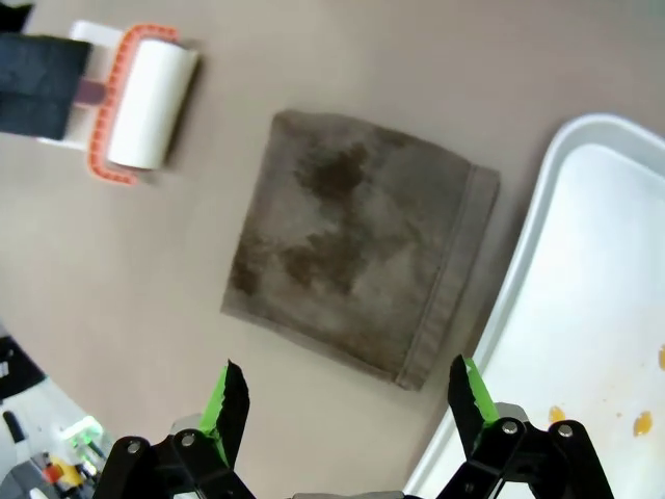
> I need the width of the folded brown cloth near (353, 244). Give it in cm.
The folded brown cloth near (353, 244): about 16.3 cm.
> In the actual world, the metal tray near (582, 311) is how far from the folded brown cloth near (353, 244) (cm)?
Just about 16.7 cm.
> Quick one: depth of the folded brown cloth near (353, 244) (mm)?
256 mm or so.
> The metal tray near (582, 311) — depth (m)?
It's roughly 0.220 m from the lens.
